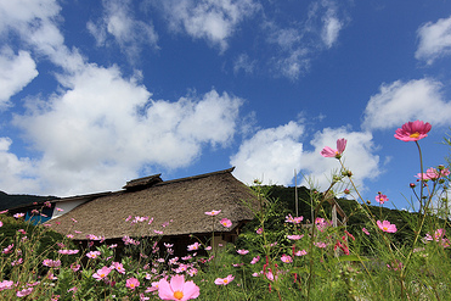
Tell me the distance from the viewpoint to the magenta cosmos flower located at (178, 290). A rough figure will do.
58cm
